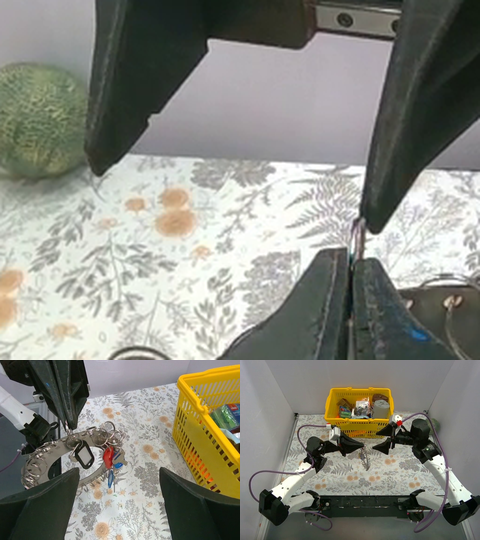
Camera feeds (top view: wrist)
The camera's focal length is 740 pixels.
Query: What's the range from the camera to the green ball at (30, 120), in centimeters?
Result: 74.8 cm
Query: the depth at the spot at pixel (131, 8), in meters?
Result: 0.226 m
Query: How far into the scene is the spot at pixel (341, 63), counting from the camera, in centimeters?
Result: 77.1 cm
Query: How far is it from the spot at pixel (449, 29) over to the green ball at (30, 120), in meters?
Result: 0.617 m
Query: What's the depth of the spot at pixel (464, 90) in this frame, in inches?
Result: 8.5 in
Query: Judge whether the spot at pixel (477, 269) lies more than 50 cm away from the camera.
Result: Yes
